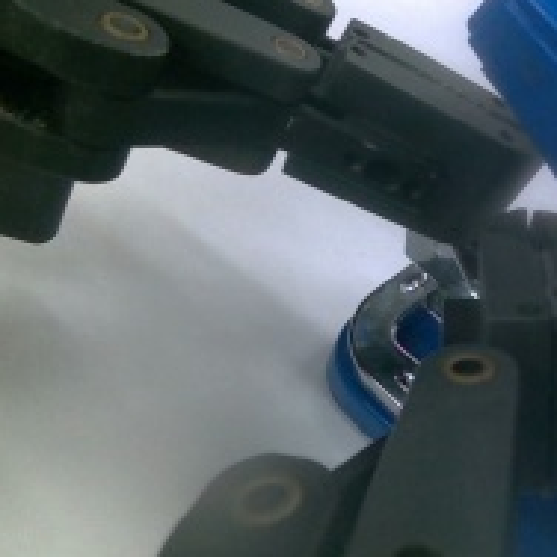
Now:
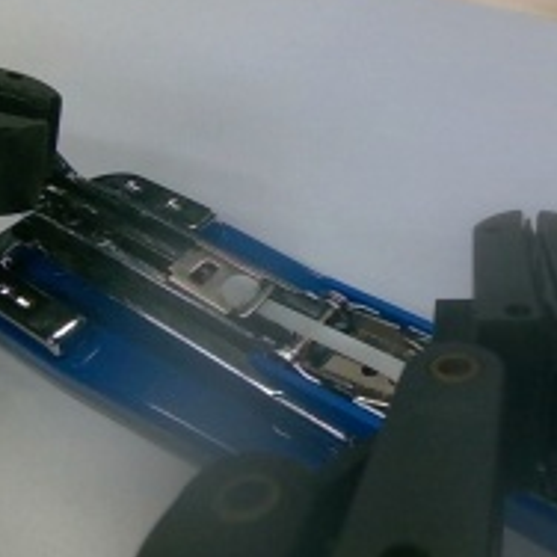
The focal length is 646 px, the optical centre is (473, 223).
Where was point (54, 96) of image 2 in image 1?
moved
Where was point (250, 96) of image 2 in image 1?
out of view
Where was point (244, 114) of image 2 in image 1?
out of view
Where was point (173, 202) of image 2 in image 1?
out of view
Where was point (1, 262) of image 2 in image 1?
[396, 332]
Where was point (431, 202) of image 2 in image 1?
out of view
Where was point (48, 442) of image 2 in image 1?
out of view
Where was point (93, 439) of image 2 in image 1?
out of view
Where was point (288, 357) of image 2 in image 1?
out of view
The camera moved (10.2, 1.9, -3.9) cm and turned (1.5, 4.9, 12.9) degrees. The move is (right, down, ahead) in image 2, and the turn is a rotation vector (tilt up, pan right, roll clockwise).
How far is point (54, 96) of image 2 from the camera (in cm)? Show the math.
In image 1: it moved, so can't triangulate
Depth: about 15.1 cm
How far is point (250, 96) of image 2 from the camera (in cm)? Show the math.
In image 1: out of view, so can't triangulate
Depth: about 25.3 cm
